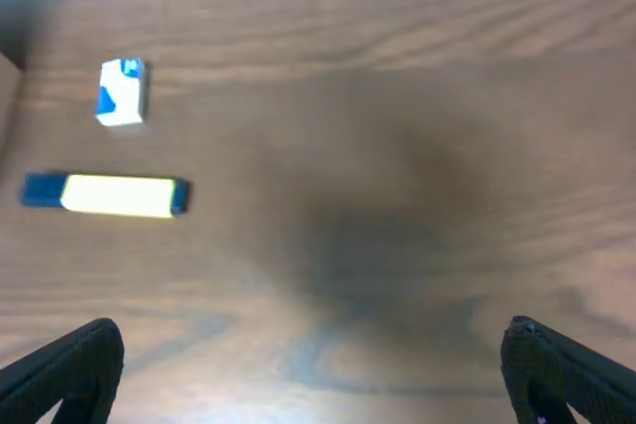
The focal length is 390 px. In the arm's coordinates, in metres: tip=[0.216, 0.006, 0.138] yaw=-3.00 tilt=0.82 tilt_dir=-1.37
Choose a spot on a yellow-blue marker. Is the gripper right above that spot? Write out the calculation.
Yellow-blue marker: at (107, 195)
Where the gripper would land: (324, 360)
Gap right in the picture ≈ -0.151 m
Gap up in the picture ≈ 0.105 m
Picture right, in the arm's axes = (cos(yaw), sin(yaw)) = (cos(-3.00), sin(-3.00)) = (-0.990, -0.141)
Picture up, in the arm's axes = (-sin(yaw), cos(yaw)) = (0.141, -0.990)
Move = gap right * picture right + gap up * picture up = -0.151 * (-0.990, -0.141) + 0.105 * (0.141, -0.990) = (0.164, -0.083) m
Target = tip + move = (0.216, 0.006) + (0.164, -0.083) = (0.380, -0.077) m
Distance to move = sqrt(0.164^2 + (-0.083)^2) = 0.184 m
Lined up (within 0.02 m)? 0.184 >= 0.02, so no
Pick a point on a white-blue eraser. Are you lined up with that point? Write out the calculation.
White-blue eraser: at (119, 91)
Where the gripper would land: (324, 360)
Gap right in the picture ≈ -0.156 m
Gap up in the picture ≈ 0.192 m
Picture right, in the arm's axes = (cos(yaw), sin(yaw)) = (cos(-3.00), sin(-3.00)) = (-0.990, -0.141)
Picture up, in the arm's axes = (-sin(yaw), cos(yaw)) = (0.141, -0.990)
Move = gap right * picture right + gap up * picture up = -0.156 * (-0.990, -0.141) + 0.192 * (0.141, -0.990) = (0.182, -0.168) m
Target = tip + move = (0.216, 0.006) + (0.182, -0.168) = (0.398, -0.162) m
Distance to move = sqrt(0.182^2 + (-0.168)^2) = 0.248 m
Lined up (within 0.02 m)? 0.248 >= 0.02, so no
